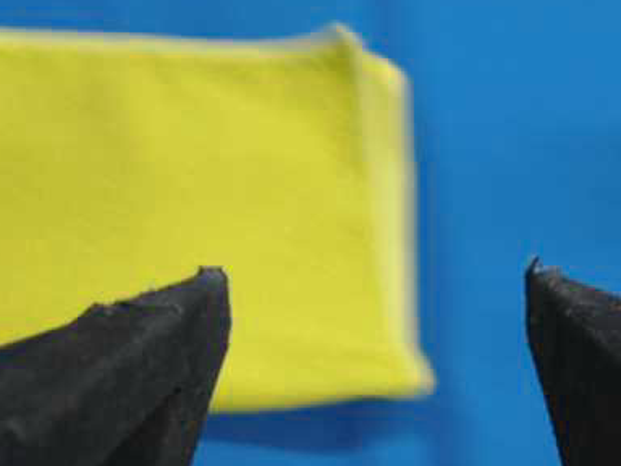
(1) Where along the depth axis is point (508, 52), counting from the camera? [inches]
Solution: I'd estimate 14.5 inches.
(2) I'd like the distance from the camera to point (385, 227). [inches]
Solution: Point (385, 227) sits about 13.1 inches away.
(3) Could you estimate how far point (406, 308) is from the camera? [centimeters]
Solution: Looks like 33.1 centimeters.
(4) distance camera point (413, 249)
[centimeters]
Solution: It's roughly 33.8 centimeters from the lens.
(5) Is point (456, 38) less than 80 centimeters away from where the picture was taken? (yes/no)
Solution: yes
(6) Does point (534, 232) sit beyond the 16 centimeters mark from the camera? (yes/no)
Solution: yes
